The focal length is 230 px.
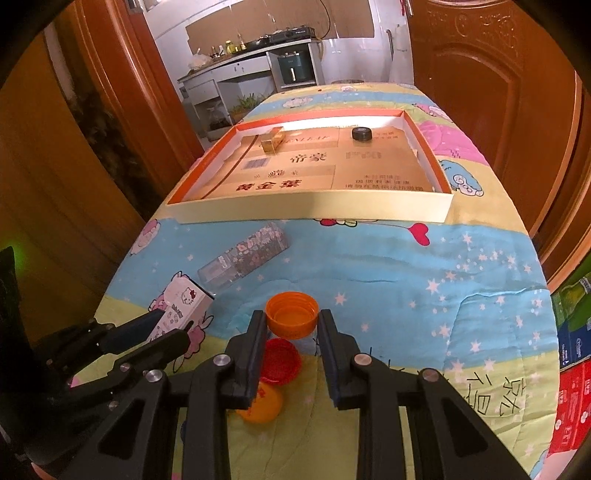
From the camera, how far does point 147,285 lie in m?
0.210

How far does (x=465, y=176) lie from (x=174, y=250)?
35.8 centimetres

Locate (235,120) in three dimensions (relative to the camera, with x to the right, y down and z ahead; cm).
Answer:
(-52.4, -123.5, 173.4)

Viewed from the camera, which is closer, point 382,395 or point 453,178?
point 382,395

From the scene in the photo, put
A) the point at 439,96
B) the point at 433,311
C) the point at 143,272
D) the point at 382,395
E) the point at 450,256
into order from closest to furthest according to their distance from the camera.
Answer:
the point at 382,395 < the point at 433,311 < the point at 450,256 < the point at 143,272 < the point at 439,96

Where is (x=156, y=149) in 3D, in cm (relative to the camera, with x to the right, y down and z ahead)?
(-23.8, -18.8, 30.9)

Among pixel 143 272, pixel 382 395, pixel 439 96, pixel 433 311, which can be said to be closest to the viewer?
pixel 382 395

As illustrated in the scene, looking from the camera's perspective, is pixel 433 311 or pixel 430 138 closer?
pixel 433 311

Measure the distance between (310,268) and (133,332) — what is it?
0.476 feet

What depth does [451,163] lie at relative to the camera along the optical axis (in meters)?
0.221

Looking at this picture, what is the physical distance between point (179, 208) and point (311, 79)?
5.995ft

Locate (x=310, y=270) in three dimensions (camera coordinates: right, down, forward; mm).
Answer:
(14, 10, 177)

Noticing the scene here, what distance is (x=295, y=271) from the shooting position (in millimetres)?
179

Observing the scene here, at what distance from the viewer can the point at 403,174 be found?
0.211m

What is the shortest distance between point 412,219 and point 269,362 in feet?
0.543

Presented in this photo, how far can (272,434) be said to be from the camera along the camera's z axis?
0.109m

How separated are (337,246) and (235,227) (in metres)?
0.108

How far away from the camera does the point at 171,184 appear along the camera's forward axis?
14.08 inches

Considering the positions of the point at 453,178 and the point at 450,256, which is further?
the point at 453,178

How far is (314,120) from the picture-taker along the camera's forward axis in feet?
1.069

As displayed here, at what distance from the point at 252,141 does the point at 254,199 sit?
0.219m

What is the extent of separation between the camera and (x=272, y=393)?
11.9cm

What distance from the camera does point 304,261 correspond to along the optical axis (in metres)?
0.183
